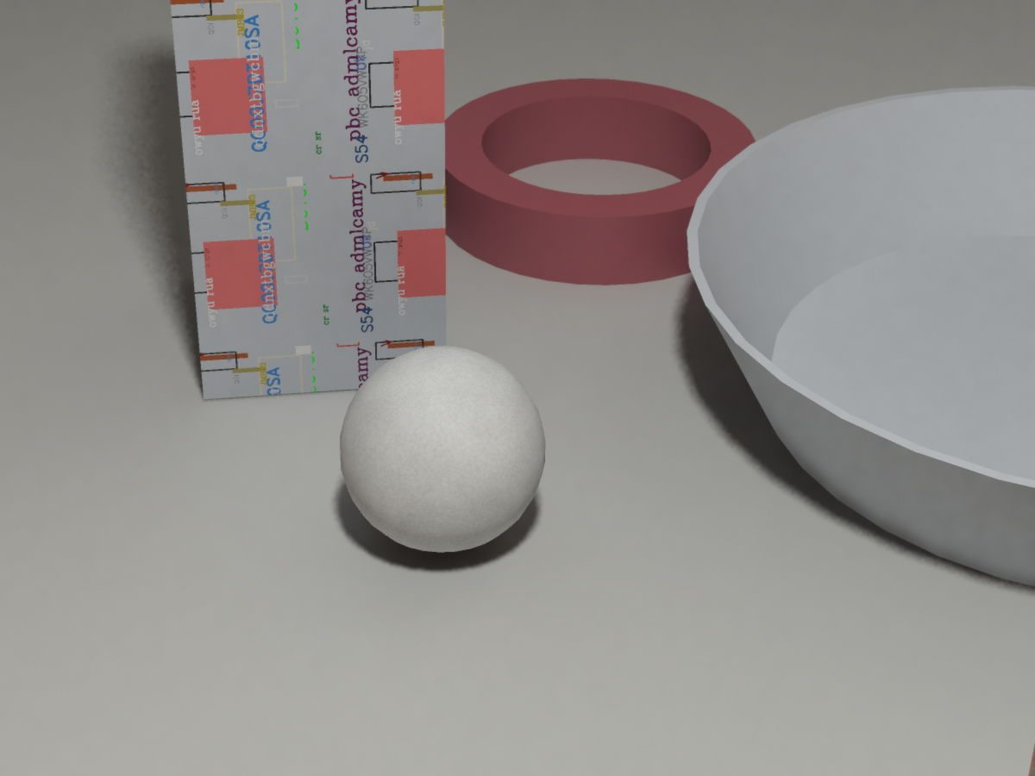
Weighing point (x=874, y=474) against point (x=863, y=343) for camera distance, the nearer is point (x=874, y=474).
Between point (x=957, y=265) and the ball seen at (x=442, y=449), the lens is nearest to the ball seen at (x=442, y=449).
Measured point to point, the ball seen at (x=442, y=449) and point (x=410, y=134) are 10.1 cm apart.
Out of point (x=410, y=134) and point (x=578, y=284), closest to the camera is point (x=410, y=134).
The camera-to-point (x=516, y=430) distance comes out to 48.9 cm.
